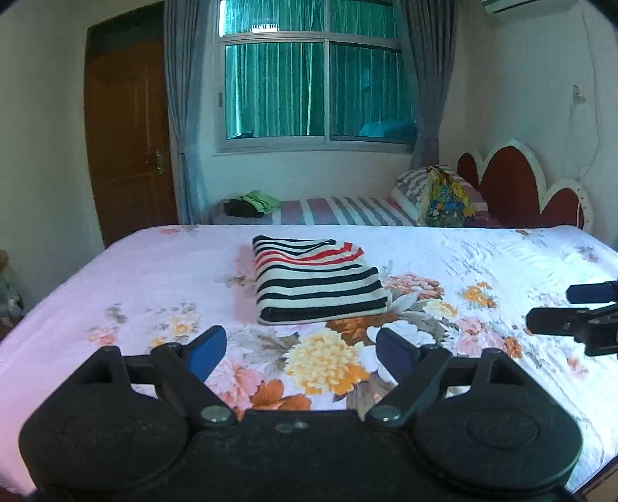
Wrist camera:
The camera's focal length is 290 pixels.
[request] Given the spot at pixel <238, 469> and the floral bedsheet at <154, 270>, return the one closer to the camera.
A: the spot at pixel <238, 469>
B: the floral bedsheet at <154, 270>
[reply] A
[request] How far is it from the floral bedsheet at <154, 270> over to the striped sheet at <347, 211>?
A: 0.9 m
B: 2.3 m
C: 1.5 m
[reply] C
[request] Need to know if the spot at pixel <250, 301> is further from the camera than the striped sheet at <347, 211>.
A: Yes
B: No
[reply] B
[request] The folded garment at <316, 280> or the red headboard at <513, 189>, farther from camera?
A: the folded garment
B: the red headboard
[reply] B
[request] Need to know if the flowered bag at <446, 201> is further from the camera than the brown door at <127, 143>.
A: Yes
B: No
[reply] B
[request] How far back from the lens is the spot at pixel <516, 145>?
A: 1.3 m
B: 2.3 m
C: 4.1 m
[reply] A
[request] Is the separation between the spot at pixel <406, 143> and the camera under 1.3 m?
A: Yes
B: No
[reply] B
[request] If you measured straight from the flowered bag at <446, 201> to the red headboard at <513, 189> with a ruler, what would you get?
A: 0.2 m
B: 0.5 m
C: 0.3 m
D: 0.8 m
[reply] B
